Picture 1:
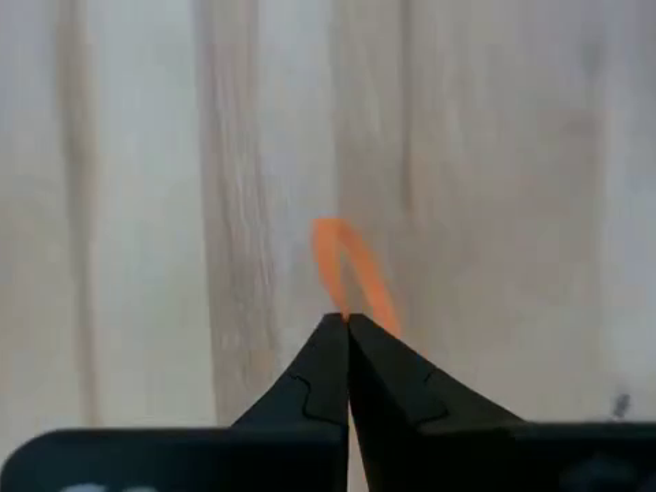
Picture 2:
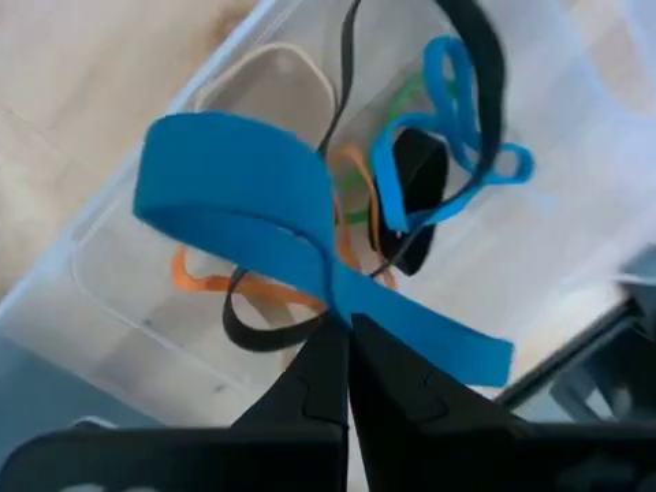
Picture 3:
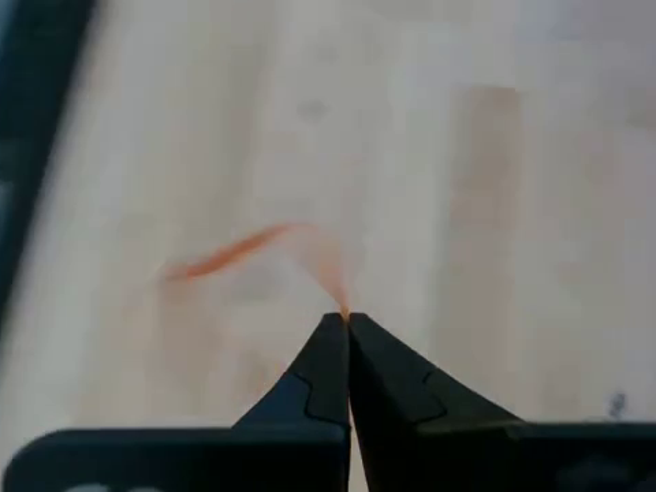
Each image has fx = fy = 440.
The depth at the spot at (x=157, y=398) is 29.5 cm.
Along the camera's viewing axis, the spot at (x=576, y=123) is 32.5 cm out.
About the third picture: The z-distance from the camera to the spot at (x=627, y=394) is 28.2 cm.
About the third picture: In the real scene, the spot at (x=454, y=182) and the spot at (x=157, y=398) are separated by 25.6 cm, point to point.
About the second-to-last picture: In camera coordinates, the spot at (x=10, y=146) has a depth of 14.5 cm.
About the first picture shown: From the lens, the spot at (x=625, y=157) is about 15.9 cm away.
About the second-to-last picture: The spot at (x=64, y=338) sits 18.2 cm from the camera.
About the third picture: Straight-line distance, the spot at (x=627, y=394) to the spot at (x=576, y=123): 18.4 cm.
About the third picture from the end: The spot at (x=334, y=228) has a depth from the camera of 15.4 cm.
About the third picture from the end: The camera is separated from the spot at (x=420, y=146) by 15.4 cm.
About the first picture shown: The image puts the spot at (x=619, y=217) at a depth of 16.0 cm.
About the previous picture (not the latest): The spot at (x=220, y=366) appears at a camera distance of 20.8 cm.
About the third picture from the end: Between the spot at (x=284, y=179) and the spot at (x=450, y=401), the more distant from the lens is the spot at (x=284, y=179).
